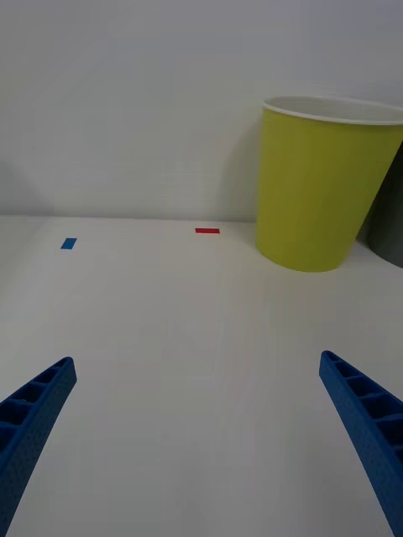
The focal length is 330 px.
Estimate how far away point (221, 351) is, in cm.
36.9
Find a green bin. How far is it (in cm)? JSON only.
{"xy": [323, 193], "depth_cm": 42.8}
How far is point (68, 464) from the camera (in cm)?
26.1
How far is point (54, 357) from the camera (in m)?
0.347
